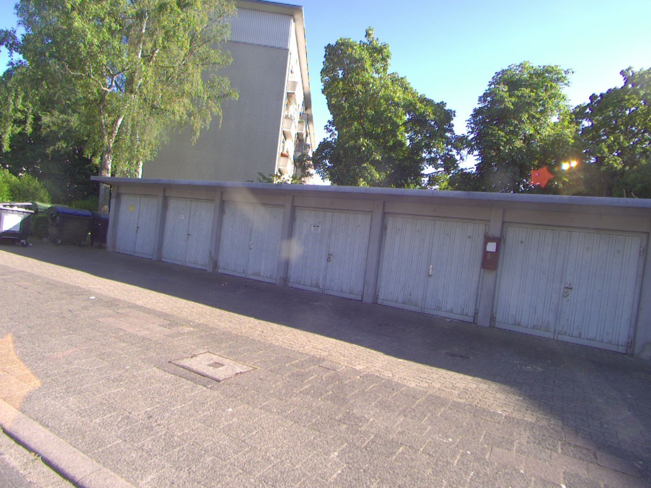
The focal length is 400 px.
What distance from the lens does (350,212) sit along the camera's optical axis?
10.7m

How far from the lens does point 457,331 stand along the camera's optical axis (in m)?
8.02

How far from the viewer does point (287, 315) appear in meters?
7.89

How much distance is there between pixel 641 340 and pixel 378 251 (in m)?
5.60

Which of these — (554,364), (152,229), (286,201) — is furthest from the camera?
(152,229)

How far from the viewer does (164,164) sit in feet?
91.6

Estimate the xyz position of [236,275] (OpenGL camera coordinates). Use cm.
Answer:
(-280, -98, -1273)

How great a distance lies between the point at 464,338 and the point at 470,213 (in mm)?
2948

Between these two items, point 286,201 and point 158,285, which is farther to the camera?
point 286,201

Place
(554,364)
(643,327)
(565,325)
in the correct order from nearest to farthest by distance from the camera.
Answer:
(554,364) → (643,327) → (565,325)

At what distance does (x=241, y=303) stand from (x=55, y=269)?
5.04 meters

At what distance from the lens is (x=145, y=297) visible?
306 inches

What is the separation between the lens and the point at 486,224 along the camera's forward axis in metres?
8.94

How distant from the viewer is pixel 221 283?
36.2 ft

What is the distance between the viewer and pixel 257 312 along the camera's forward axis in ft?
25.2

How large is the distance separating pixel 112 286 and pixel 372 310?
5.65 meters

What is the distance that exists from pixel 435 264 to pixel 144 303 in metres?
6.29

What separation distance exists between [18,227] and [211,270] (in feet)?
22.1

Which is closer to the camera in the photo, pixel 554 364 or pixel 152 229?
pixel 554 364

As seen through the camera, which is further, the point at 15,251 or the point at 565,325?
the point at 15,251

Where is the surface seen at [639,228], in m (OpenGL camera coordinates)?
(5.93, 0.28, -7.41)

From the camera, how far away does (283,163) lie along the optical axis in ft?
96.4

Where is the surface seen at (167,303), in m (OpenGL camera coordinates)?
(-2.88, -1.05, -7.40)
